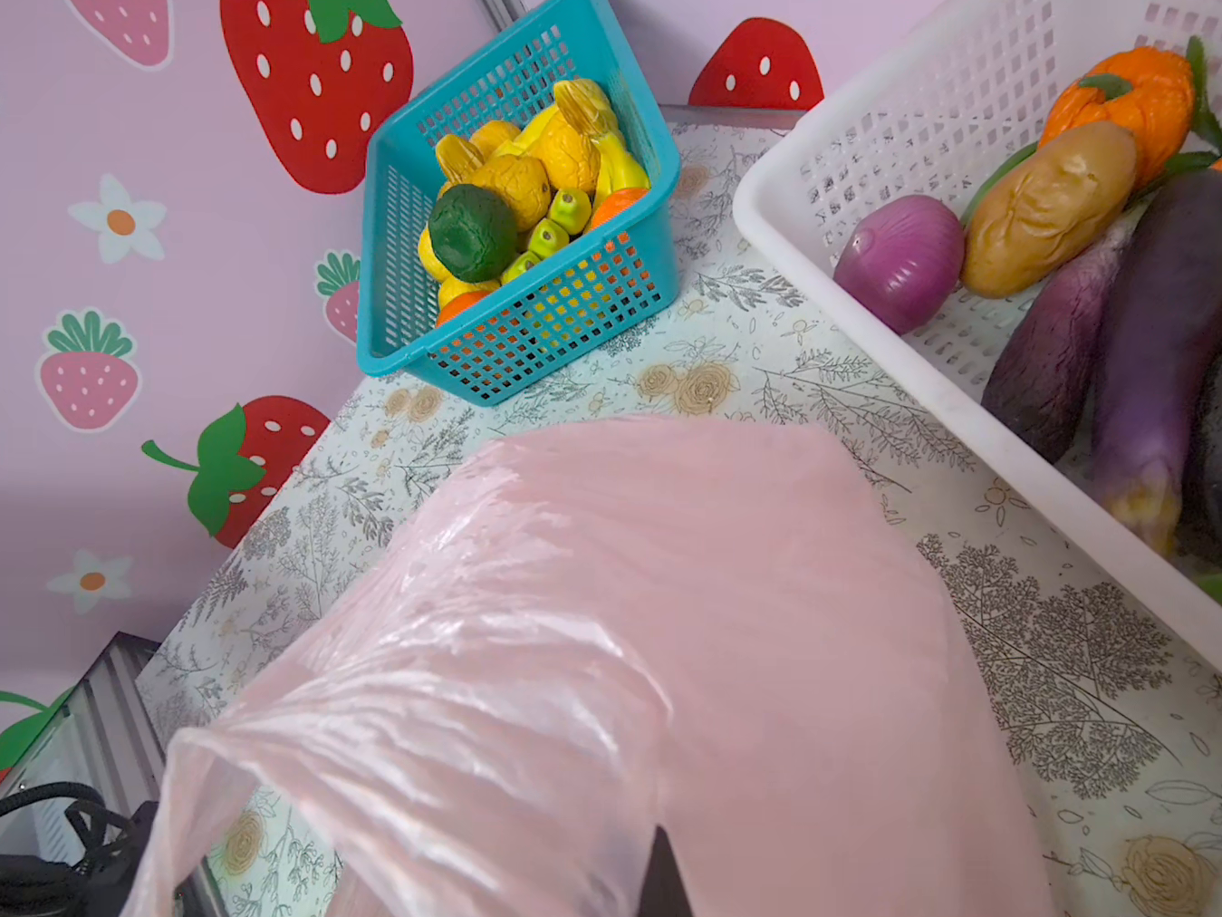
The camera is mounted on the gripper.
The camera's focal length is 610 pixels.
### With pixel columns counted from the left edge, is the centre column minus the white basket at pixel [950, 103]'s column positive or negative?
negative

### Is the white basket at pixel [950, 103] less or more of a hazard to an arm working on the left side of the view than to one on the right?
less

